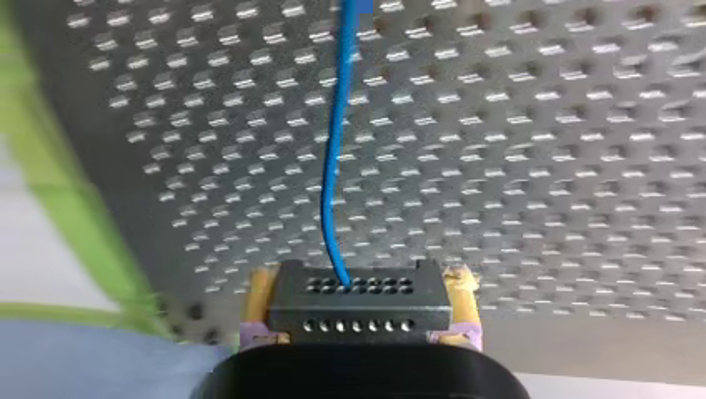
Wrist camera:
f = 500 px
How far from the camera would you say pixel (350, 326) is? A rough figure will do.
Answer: 4 inches
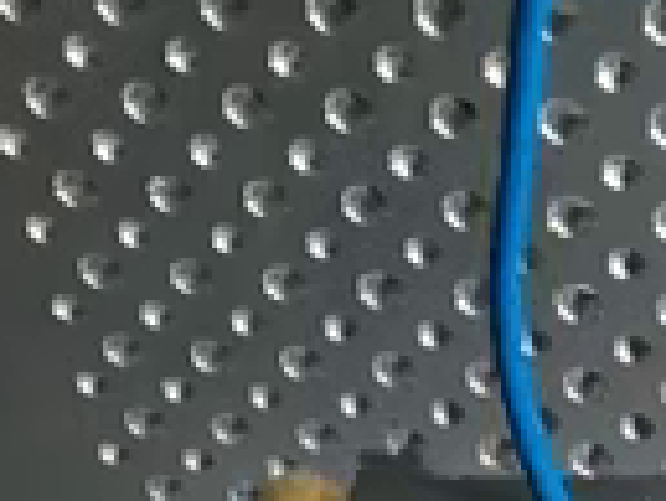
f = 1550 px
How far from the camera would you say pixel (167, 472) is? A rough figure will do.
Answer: 14 inches
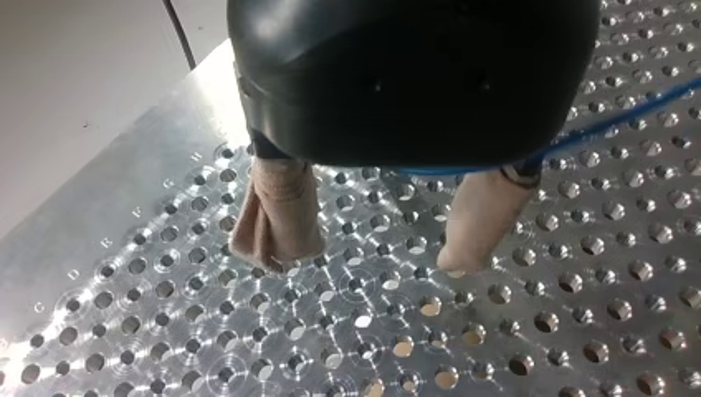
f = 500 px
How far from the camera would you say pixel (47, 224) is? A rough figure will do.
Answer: 10 inches
